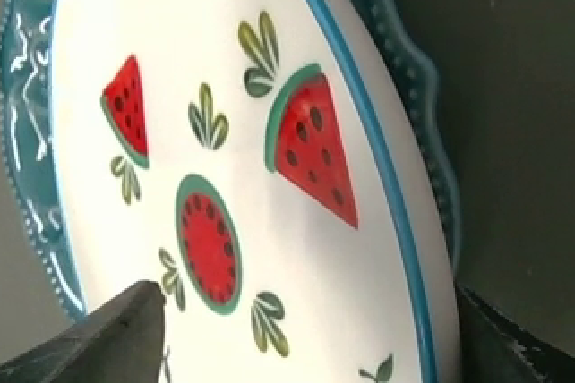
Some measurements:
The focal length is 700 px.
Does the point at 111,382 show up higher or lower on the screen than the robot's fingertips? lower
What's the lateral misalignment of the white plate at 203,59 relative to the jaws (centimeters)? left 2.5
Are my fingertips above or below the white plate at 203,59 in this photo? below
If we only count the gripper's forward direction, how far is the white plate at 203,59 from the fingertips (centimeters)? 6.2
